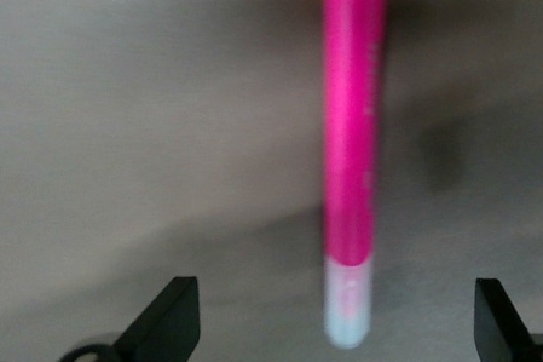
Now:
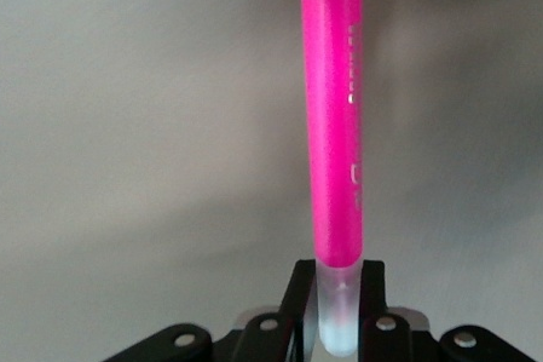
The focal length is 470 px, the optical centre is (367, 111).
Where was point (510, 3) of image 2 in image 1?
[471, 86]
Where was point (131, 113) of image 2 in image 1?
[80, 201]
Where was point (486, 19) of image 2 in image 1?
[447, 102]
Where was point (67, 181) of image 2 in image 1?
[10, 272]
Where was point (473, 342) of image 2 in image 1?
on the gripper
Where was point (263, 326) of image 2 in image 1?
on the gripper
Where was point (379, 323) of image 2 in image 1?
on the gripper
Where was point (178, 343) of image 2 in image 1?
on the gripper
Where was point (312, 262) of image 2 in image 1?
on the gripper
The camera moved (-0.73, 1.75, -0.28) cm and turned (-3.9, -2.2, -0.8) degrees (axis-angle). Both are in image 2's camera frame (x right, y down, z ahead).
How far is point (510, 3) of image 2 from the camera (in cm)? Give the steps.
Same point in image 1: (471, 86)
Lens distortion: small
With the camera's turn undone = (471, 86) rotated by (3.9, 2.2, 0.8) degrees = (491, 55)
Parallax in y = 55 - 3 = 52 px
Pixels from centre = 55 - 111 = -56 px
Depth = (focal length × move down - pixels from centre × move ahead) / parallax = (470 × 1.75 - (-56) × (-0.28)) / 52 = (822.5 - 15.68) / 52 = 806.82 / 52 = 15.5 cm
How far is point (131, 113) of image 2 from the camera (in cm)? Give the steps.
Same point in image 1: (80, 201)
Lens distortion: small
With the camera's turn undone = (80, 201) rotated by (3.9, 2.2, 0.8) degrees = (106, 163)
Parallax in y = 163 - 113 = 50 px
Pixels from centre = 163 - 111 = 52 px
Depth = (focal length × move down - pixels from centre × move ahead) / parallax = (470 × 1.75 - 52 × (-0.28)) / 50 = (822.5 - (-14.56)) / 50 = 837.06 / 50 = 16.7 cm
